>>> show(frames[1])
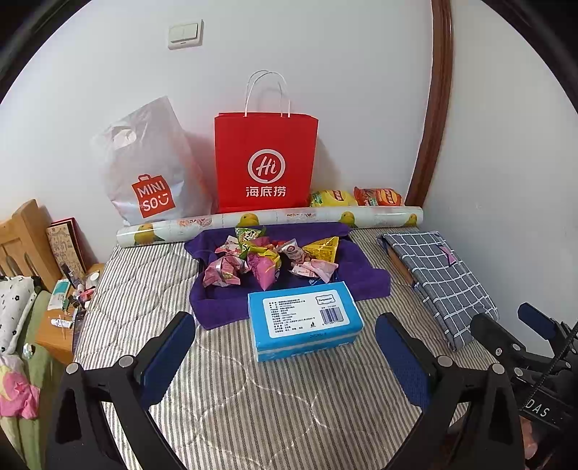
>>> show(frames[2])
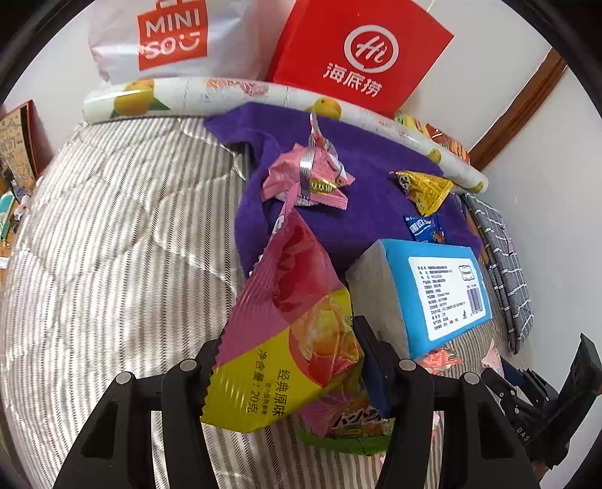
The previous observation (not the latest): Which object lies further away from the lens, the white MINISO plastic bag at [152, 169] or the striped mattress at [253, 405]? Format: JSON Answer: {"answer": "white MINISO plastic bag"}
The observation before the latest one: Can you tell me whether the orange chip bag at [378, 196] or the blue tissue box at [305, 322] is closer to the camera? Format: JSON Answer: {"answer": "blue tissue box"}
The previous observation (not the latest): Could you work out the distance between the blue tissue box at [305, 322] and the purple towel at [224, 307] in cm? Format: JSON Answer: {"answer_cm": 12.7}
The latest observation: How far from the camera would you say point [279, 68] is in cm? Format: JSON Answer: {"answer_cm": 24.3}
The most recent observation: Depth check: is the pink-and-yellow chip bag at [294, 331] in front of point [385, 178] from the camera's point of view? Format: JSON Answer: {"answer": true}
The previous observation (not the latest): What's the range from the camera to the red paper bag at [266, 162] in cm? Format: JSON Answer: {"answer_cm": 47.0}
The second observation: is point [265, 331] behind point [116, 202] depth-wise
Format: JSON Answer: {"answer": false}
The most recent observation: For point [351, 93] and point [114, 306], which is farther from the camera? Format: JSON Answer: {"answer": "point [351, 93]"}
